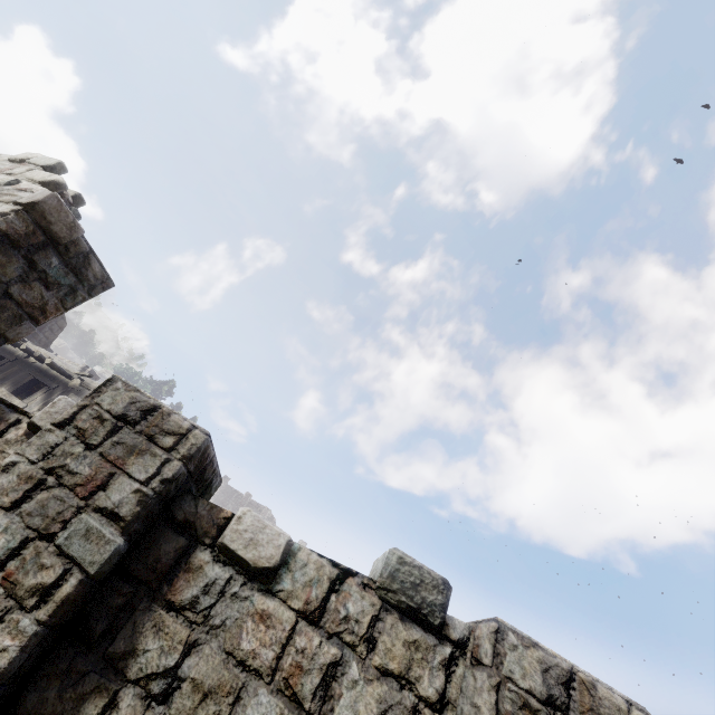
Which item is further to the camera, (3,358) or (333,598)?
(3,358)

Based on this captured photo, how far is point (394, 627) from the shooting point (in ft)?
10.2

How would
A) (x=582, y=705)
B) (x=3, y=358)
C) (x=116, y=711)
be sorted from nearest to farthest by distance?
1. (x=116, y=711)
2. (x=582, y=705)
3. (x=3, y=358)

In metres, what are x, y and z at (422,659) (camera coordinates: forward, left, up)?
(3.00, -0.55, -2.53)

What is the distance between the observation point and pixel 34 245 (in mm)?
4297

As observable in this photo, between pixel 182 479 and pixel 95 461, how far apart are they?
2.41 feet

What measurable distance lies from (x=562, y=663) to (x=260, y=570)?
2.55m

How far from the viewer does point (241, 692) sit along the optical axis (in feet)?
8.80

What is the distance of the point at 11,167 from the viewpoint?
20.4ft

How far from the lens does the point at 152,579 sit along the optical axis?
3020 mm

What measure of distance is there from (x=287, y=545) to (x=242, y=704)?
108 cm

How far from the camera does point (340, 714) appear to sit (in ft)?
8.86

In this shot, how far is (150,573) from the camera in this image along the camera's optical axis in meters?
3.04

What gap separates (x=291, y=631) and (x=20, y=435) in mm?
3253

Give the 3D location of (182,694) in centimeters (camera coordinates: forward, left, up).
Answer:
(262, 128, -247)

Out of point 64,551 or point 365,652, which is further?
point 365,652

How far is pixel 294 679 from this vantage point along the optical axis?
2.78m

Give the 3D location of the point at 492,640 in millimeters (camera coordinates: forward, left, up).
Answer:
(2852, -1074, -2259)

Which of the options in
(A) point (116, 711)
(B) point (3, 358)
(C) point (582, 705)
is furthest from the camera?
(B) point (3, 358)

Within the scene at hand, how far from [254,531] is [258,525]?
0.19 ft

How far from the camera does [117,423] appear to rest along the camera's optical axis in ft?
11.2

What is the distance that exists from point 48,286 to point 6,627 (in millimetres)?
3804

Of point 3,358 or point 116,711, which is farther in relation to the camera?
point 3,358
